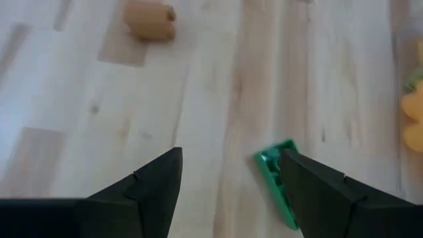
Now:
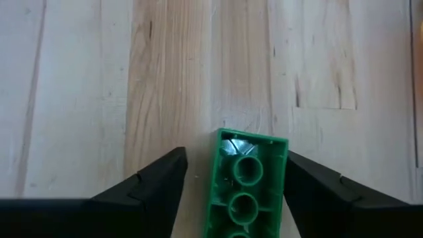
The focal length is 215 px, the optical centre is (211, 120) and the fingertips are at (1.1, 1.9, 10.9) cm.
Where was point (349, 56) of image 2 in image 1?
[356, 114]
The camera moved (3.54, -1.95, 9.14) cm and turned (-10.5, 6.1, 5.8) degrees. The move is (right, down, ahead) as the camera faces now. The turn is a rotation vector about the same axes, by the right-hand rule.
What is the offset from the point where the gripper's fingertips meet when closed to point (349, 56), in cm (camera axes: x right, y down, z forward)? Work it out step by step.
Same point in image 1: (356, 114)
Lens distortion: small
With the camera's turn undone = (356, 114) rotated by (10.5, -6.1, -5.8) degrees = (325, 62)
Shift in x = 325 - 349 = -24 px
Pixels from centre = 325 - 211 = 114 px
Depth = (focal length * move right - pixels from centre * move ahead) / shift = (215 * 3.54 - 114 * 9.14) / (-24) = (761.1 - 1041.96) / (-24) = -280.86 / (-24) = 11.7 cm
Right of the camera ~ 7.7 cm
Down from the camera ~ -3.5 cm
Offset = (right, down, depth) - fingertips = (7.7, -3.5, 11.7) - (1.1, 1.9, 10.9) = (6.6, -5.4, 0.8) cm
Between the fingers? no
